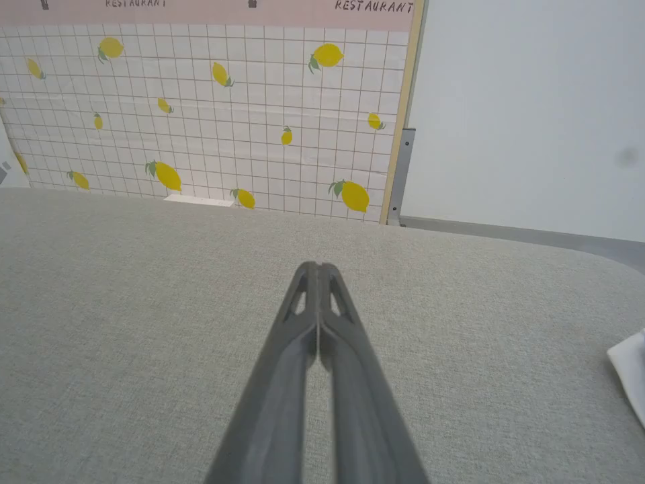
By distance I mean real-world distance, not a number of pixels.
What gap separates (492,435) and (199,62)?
37.56 inches

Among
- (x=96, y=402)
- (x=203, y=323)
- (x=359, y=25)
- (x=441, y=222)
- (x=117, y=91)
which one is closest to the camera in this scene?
(x=96, y=402)

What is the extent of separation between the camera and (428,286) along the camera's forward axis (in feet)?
1.118

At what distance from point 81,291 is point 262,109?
0.707 meters

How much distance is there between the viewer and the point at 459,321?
298 millimetres

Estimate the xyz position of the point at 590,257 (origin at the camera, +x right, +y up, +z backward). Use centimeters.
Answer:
(35.4, -2.0, -44.6)

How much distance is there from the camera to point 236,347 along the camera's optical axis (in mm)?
256

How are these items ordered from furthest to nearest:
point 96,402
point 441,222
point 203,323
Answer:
1. point 441,222
2. point 203,323
3. point 96,402

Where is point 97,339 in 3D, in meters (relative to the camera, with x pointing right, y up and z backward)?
(-0.177, -0.077, -0.250)

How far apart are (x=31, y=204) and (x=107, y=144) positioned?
63.0 cm

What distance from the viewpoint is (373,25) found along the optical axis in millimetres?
749

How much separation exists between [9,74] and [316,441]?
1.334 metres

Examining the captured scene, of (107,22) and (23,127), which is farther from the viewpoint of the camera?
(23,127)

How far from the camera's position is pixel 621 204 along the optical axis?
104.5 cm

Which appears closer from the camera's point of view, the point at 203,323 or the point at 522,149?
the point at 203,323

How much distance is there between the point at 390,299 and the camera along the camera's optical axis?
317 mm

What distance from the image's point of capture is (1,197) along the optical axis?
48.1cm

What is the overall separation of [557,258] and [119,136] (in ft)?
3.642

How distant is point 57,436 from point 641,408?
0.395m

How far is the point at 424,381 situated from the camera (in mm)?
242

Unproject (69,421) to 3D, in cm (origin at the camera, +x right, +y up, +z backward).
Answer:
(-16.1, -11.4, -19.9)

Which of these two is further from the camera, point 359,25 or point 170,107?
point 170,107

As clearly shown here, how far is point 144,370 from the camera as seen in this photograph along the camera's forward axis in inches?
9.15
